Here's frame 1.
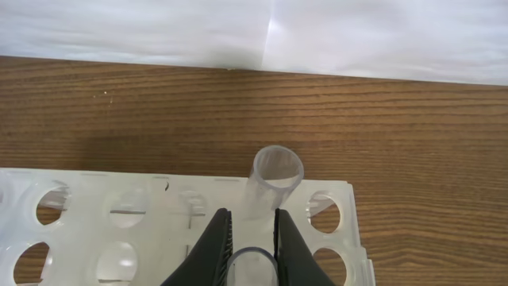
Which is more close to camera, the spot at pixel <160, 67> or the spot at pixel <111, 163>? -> the spot at pixel <111, 163>
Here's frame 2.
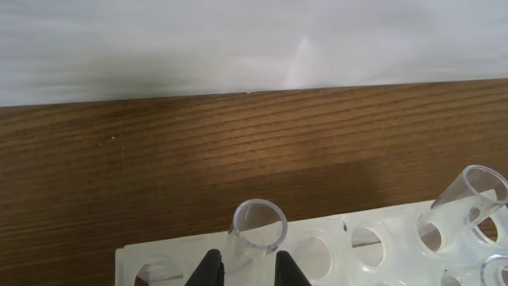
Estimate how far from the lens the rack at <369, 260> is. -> 126 millimetres
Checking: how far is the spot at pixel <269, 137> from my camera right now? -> 261 millimetres
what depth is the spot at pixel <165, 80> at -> 251 millimetres
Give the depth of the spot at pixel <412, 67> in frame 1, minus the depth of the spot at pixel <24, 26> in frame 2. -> 73 millimetres
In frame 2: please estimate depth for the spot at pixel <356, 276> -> 120 millimetres
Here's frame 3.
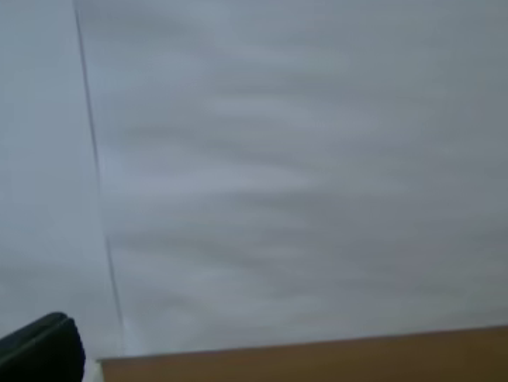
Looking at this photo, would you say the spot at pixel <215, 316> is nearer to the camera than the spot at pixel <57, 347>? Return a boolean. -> false
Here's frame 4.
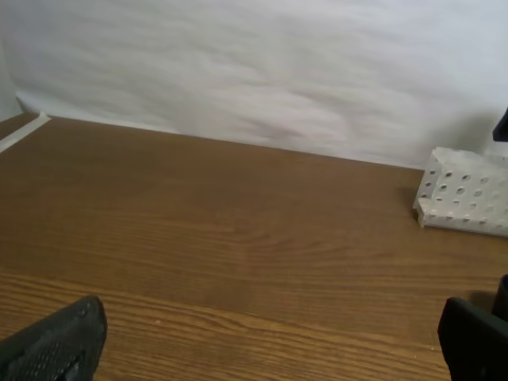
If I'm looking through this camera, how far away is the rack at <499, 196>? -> 416 millimetres
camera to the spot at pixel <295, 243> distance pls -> 398 millimetres
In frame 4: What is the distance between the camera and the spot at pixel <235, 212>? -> 445 millimetres
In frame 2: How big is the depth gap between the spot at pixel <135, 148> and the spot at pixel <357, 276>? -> 117 millimetres
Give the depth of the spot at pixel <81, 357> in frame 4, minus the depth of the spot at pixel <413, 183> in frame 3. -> -469 millimetres
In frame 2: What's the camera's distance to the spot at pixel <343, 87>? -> 303 millimetres
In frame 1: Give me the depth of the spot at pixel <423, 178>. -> 232 millimetres
